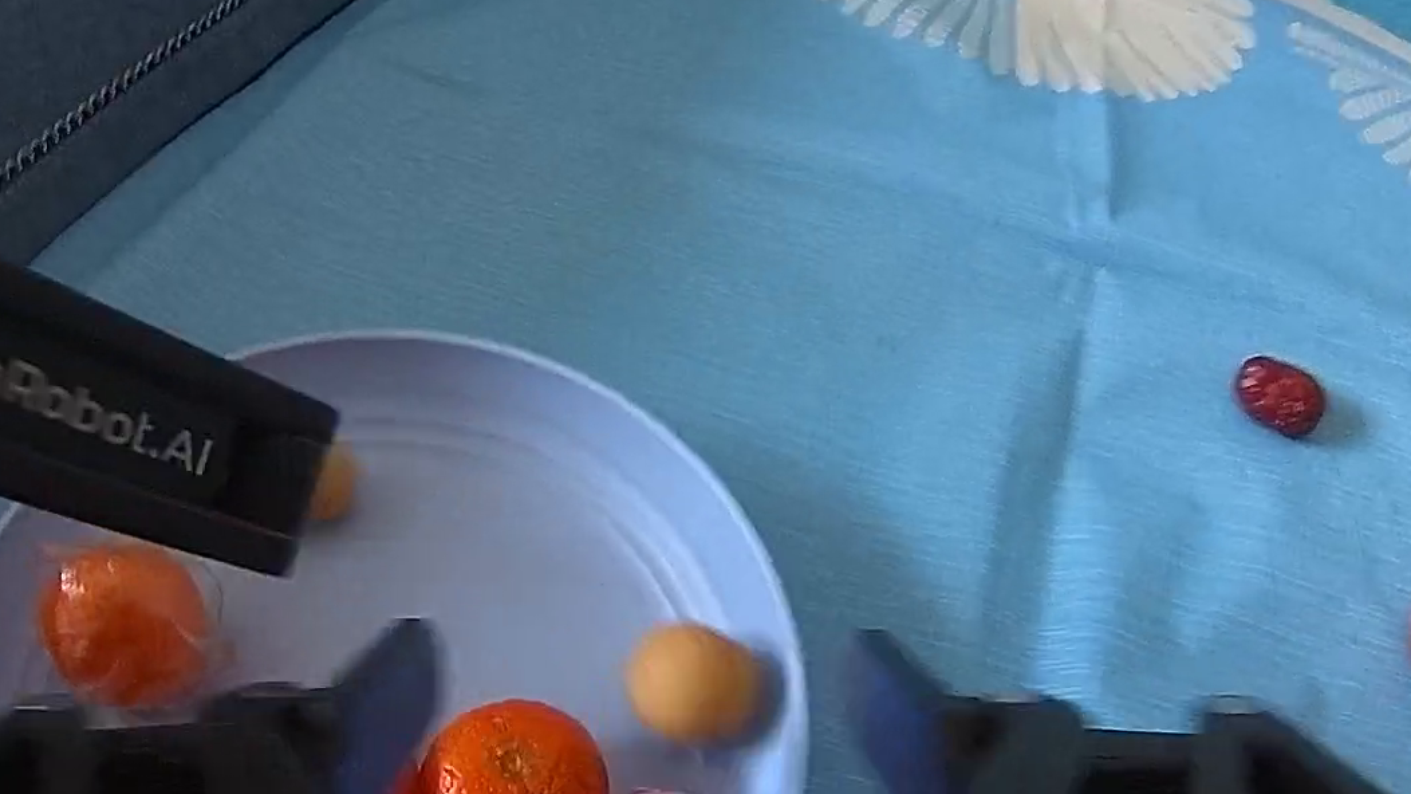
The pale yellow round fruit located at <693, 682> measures 3 centimeters across.
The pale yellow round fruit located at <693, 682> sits 20 centimeters from the camera.
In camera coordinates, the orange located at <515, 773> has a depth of 18 centimeters.
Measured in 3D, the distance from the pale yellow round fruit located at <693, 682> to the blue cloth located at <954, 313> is 16 centimeters.
